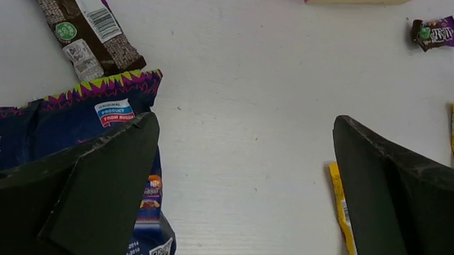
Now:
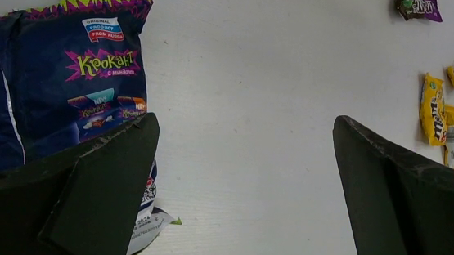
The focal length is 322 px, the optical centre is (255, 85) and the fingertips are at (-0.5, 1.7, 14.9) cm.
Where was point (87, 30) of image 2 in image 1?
[99, 116]
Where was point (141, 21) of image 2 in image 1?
[152, 95]
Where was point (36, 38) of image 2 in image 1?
[51, 130]
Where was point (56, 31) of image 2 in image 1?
[70, 121]
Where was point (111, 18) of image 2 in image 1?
[122, 100]
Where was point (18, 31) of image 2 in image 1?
[35, 125]
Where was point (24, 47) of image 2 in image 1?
[40, 142]
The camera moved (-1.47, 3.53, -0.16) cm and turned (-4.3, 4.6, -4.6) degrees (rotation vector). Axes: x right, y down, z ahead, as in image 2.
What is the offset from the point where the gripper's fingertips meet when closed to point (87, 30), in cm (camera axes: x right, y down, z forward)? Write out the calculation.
Same point in image 1: (99, 116)
Lens distortion: small
Without the rotation = (99, 116) rotated by (4.3, -4.6, 4.6) degrees = (65, 78)
Shift in y = 78 − 30 = 48 px
Pixels from centre = 78 − 85 = -7 px
Depth = (focal length × move down − pixels from centre × move ahead) / shift = (322 × 3.53 − (-7) × (-0.16)) / 48 = (1136.66 − 1.12) / 48 = 1135.54 / 48 = 23.7 cm
Right of the camera = (x − centre x) × depth / focal length = (87 − 255) × 23.7 / 322 = -12.4 cm
Down from the camera = (y − centre y) × depth / focal length = (30 − 85) × 23.7 / 322 = -4.0 cm
From the fingertips = (right, down, depth) − fingertips = (-12.4, -4.0, 23.7) − (-0.5, 1.7, 14.9) = (-11.9, -5.7, 8.8) cm
Would the fingertips close on that exact spot? no
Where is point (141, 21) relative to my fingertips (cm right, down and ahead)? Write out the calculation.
Same point in image 1: (152, 95)
Lens distortion: small
Without the rotation = (152, 95) rotated by (4.3, -4.6, 4.6) degrees = (123, 61)
Shift in y = 61 − 21 = 40 px
Pixels from centre = 61 − 85 = -24 px
Depth = (focal length × move down − pixels from centre × move ahead) / shift = (322 × 3.53 − (-24) × (-0.16)) / 40 = (1136.66 − 3.84) / 40 = 1132.82 / 40 = 28.3 cm
Right of the camera = (x − centre x) × depth / focal length = (141 − 255) × 28.3 / 322 = -10.0 cm
Down from the camera = (y − centre y) × depth / focal length = (21 − 85) × 28.3 / 322 = -5.6 cm
From the fingertips = (right, down, depth) − fingertips = (-10.0, -5.6, 28.3) − (-0.5, 1.7, 14.9) = (-9.5, -7.3, 13.4) cm
Would the fingertips close on that exact spot? no
